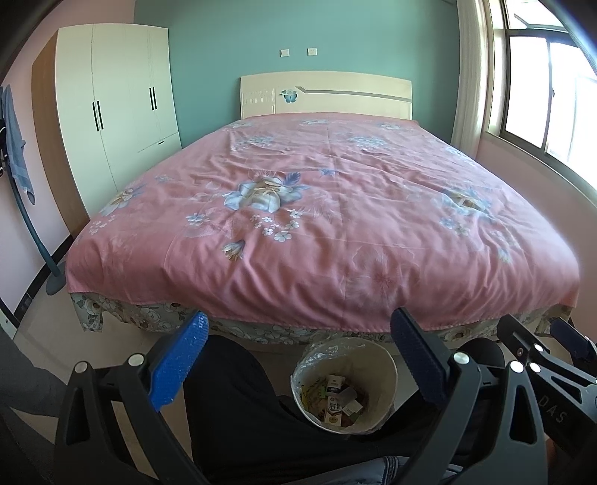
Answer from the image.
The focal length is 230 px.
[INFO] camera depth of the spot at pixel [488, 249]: 0.41 metres
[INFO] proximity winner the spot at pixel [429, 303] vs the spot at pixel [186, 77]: The spot at pixel [429, 303]
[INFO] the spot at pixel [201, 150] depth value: 1.08 metres
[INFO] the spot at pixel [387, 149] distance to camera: 0.98 metres
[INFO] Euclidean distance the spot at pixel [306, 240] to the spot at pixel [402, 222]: 0.23 metres
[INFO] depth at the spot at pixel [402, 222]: 0.48 metres
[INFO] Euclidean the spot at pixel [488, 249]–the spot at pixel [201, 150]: 1.30 metres
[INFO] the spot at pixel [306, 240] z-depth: 0.44 metres
